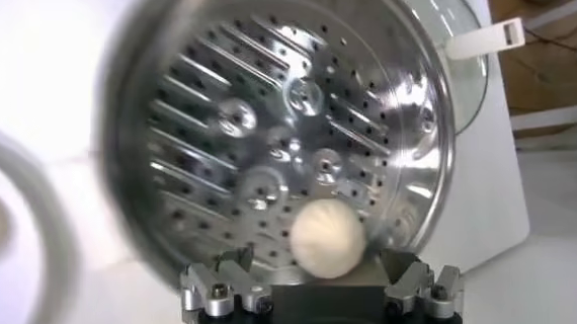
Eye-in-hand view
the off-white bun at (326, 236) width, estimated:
7.2 centimeters.
